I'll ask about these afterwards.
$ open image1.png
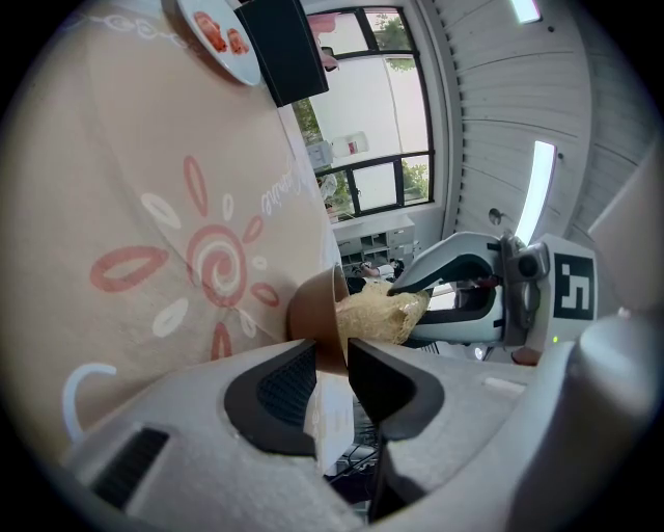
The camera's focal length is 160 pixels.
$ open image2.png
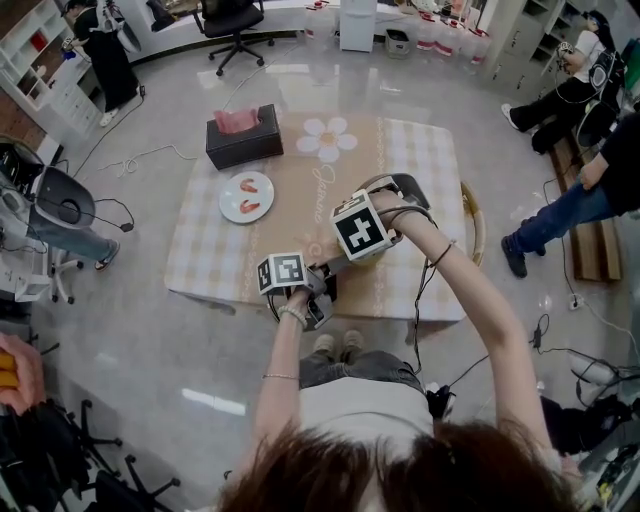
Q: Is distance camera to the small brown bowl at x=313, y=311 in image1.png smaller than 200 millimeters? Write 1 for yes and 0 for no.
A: 1
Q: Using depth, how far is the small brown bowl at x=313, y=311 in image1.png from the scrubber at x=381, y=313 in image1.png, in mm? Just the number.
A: 50
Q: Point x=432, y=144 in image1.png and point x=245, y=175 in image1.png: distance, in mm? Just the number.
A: 3330
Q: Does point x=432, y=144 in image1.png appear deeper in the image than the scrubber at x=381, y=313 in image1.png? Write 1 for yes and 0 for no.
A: 1
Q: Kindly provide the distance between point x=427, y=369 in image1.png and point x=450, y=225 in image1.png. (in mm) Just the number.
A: 3565
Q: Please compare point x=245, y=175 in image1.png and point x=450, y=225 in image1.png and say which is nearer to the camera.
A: point x=245, y=175 in image1.png
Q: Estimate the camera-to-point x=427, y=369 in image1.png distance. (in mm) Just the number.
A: 60
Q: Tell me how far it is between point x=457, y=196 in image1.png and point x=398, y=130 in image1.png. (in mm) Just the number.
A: 1525
